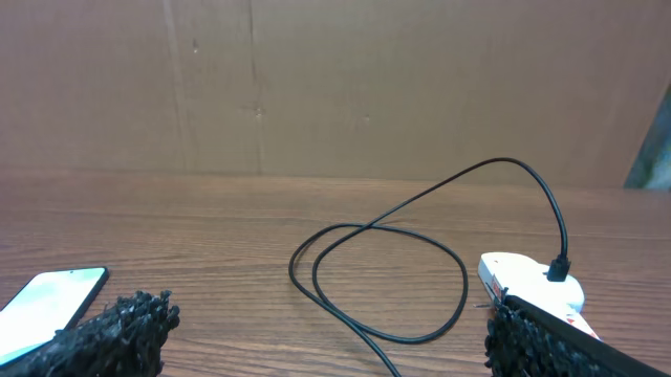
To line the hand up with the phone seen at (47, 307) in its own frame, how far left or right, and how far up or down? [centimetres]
Left by 27.5 centimetres, down by 16.9 centimetres
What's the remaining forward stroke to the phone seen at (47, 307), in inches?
6.8 inches
